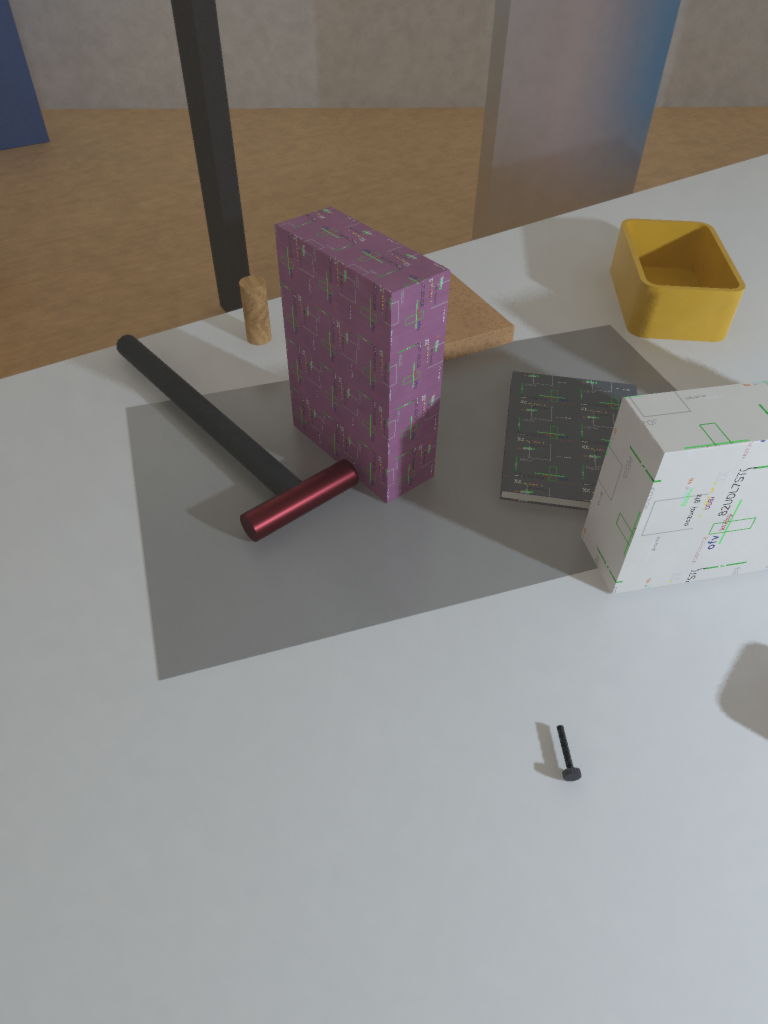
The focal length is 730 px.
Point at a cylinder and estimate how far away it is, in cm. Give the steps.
Location: (255, 310)
Opposite edges: (251, 276), (259, 344)
Span in pixels = √((259 − 251)² + (344 − 276)²) = 68 px
Physical span ≈ 7.6 cm
Depth = focal length × physical span ÷ span in pixels = 730 × 7.6 ÷ 68 = 81.6 cm
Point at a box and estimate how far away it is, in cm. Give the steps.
Location: (363, 346)
Opposite edges: (360, 222), (386, 502)
Span in pixels = √((386 − 360)² + (502 − 222)²) = 281 px
Physical span ≈ 23.5 cm
Depth = focal length × physical span ÷ span in pixels = 730 × 23.5 ÷ 281 = 61.0 cm
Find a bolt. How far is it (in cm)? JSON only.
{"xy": [570, 769], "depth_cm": 47.0}
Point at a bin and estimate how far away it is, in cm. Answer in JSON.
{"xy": [675, 265], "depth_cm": 98.1}
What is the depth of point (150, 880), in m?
0.430
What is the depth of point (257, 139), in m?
3.329
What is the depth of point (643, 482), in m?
0.512
